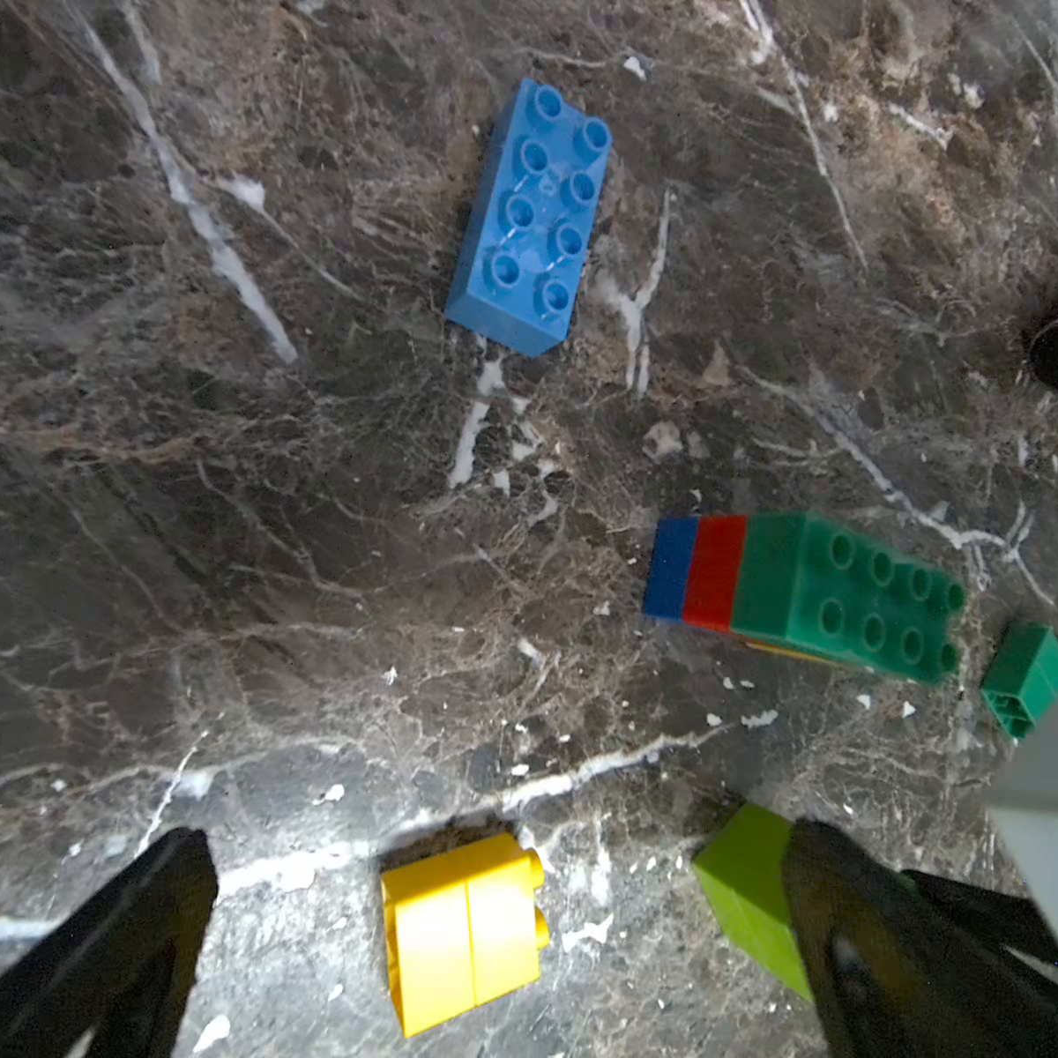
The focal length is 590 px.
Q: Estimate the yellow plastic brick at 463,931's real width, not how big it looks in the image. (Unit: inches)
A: Just about 1.6 inches.
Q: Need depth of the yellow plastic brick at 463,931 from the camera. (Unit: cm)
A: That's 15.4 centimetres.
